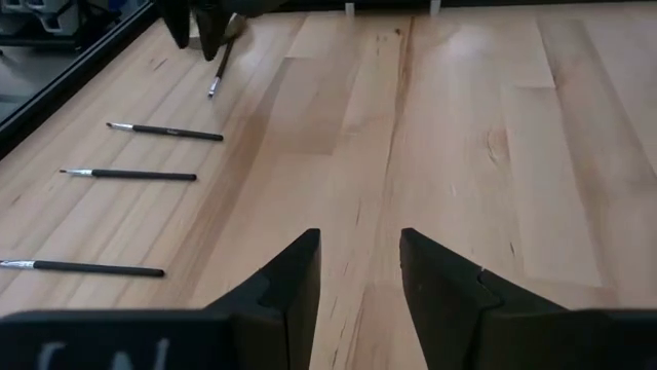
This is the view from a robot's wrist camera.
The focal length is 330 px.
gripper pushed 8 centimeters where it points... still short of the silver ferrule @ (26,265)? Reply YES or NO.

YES.

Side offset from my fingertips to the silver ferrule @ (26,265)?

Left 24.1 centimeters.

